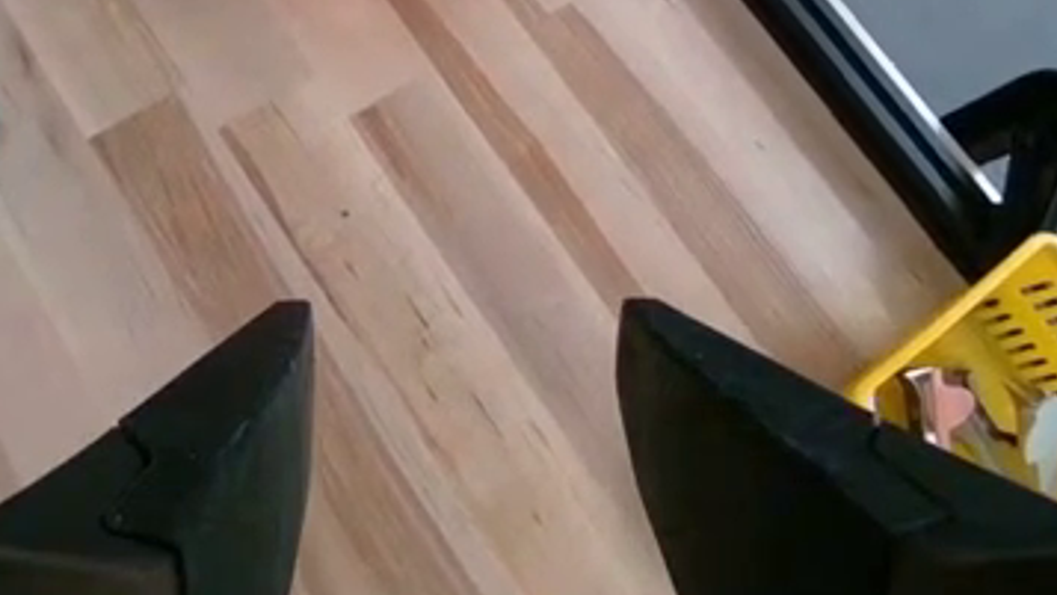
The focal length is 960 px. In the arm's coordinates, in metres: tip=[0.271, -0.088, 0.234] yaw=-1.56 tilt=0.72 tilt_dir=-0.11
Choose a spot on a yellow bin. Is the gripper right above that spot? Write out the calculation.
Yellow bin: at (1037, 333)
Where the gripper would land: (344, 465)
Gap right in the image ≈ 0.267 m
Gap up in the image ≈ 0.050 m
Image right, in the arm's axes = (cos(yaw), sin(yaw)) = (cos(-1.56), sin(-1.56)) = (0.011, -1.000)
Image up, in the arm's axes = (-sin(yaw), cos(yaw)) = (1.000, 0.011)
Move = gap right × image right + gap up × image up = 0.267 × (0.011, -1.000) + 0.050 × (1.000, 0.011) = (0.053, -0.266) m
Target = tip + move = (0.271, -0.088) + (0.053, -0.266) = (0.324, -0.354) m
Length of the move = √(0.053² + (-0.266)²) = 0.271 m
Lined up (within 0.02 m)? 0.271 ≥ 0.02, so no
